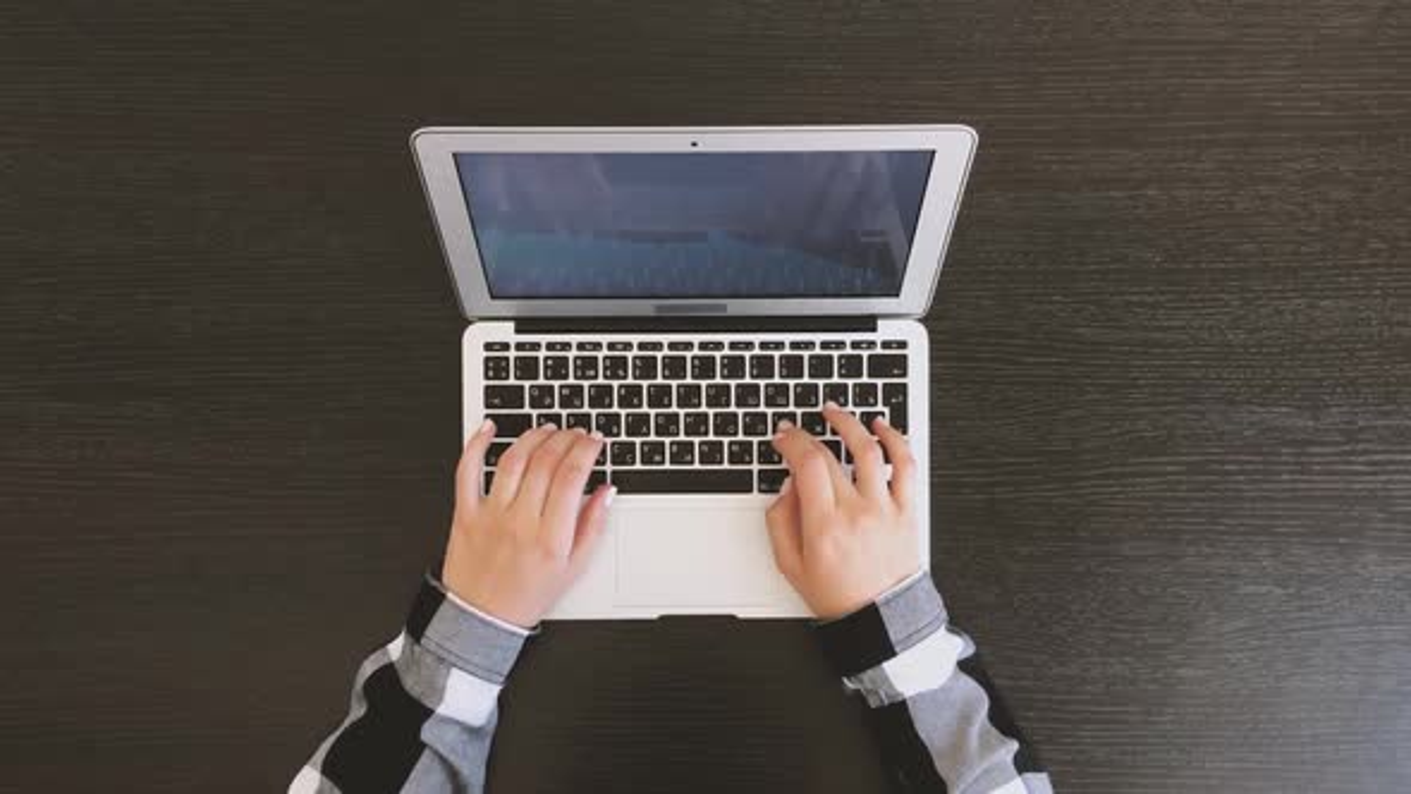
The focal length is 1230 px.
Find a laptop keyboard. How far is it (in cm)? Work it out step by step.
Position in the image: (687, 405)
Edge pixels: (486, 405), (902, 400)
Span in the image = sqrt((902 - 486)**2 + (405 - 400)**2) = 416 px
Real span ~ 26.4 cm
Depth = focal length * real span / span in the image = 1230 * 26.4 / 416 = 78.1 cm
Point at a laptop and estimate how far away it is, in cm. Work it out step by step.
Position in the image: (694, 319)
Edge pixels: (465, 400), (953, 223)
Span in the image = sqrt((953 - 465)**2 + (400 - 223)**2) = 519 px
Real span ~ 32.6 cm
Depth = focal length * real span / span in the image = 1230 * 32.6 / 519 = 77.3 cm
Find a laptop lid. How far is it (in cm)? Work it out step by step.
Position in the image: (694, 218)
Edge pixels: (436, 218), (953, 218)
Span in the image = 953 - 436 = 517 px
Real span ~ 30.4 cm
Depth = focal length * real span / span in the image = 1230 * 30.4 / 517 = 72.3 cm
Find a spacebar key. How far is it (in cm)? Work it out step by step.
Position in the image: (682, 479)
Edge pixels: (613, 479), (752, 481)
Span in the image = sqrt((752 - 613)**2 + (481 - 479)**2) = 139 px
Real span ~ 8.8 cm
Depth = focal length * real span / span in the image = 1230 * 8.8 / 139 = 77.9 cm
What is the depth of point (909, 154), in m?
0.677
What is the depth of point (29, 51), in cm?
78.3
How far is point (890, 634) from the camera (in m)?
0.756
